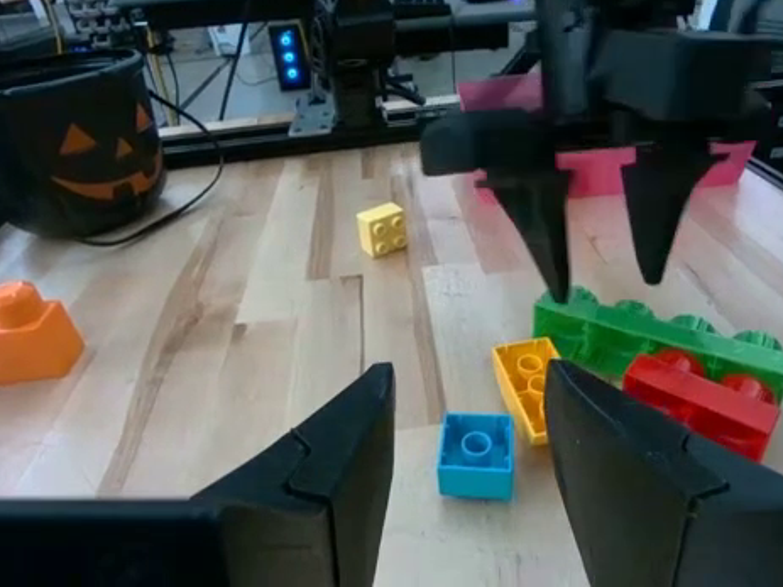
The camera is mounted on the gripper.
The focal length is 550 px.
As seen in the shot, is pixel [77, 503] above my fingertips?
No
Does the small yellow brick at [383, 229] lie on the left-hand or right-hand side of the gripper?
Left
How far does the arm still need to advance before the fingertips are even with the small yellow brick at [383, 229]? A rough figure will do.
12in
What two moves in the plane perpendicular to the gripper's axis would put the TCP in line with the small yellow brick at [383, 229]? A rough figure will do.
2in to the left, then 2in down
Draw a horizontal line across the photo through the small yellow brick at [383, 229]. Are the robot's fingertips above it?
No
